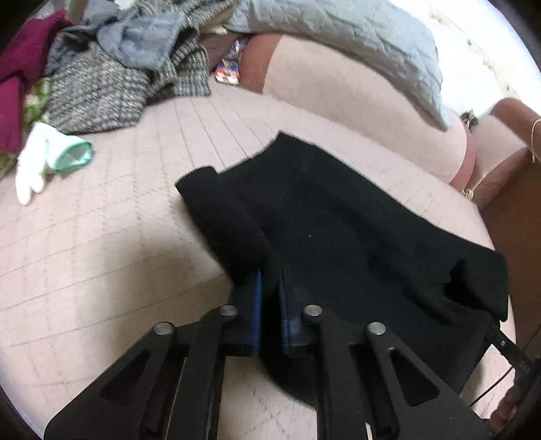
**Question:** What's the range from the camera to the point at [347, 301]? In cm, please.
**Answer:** Its depth is about 15 centimetres.

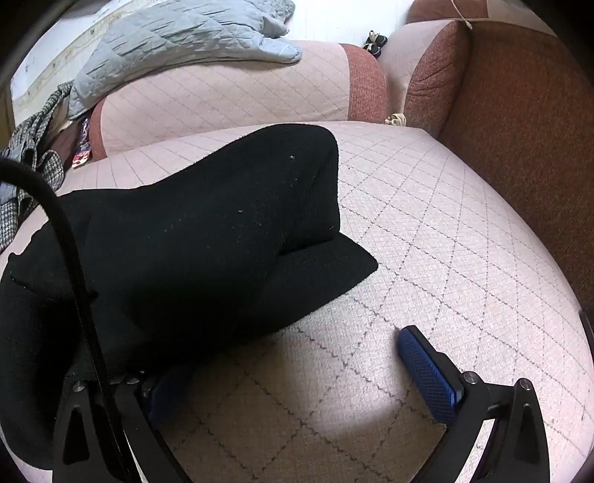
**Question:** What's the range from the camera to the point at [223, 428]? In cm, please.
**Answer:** Its depth is about 8 centimetres.

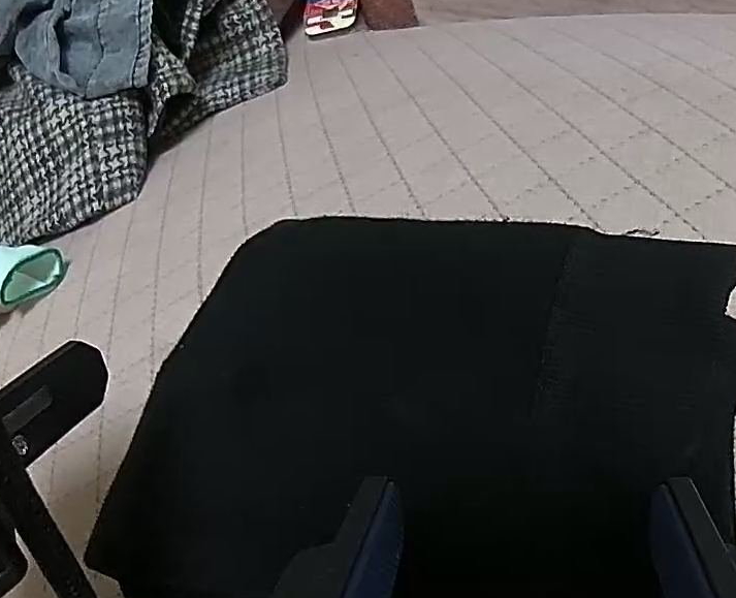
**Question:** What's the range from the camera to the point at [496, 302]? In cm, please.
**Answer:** Its depth is about 19 centimetres.

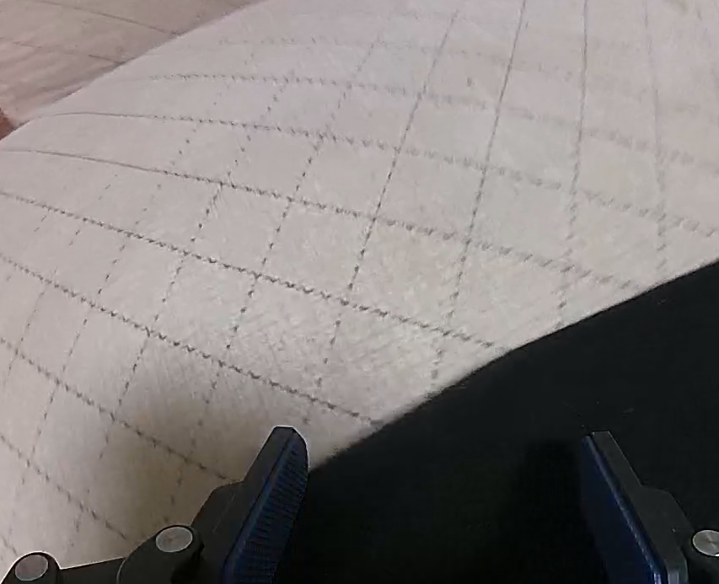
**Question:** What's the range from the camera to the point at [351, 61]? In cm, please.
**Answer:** Its depth is about 24 centimetres.

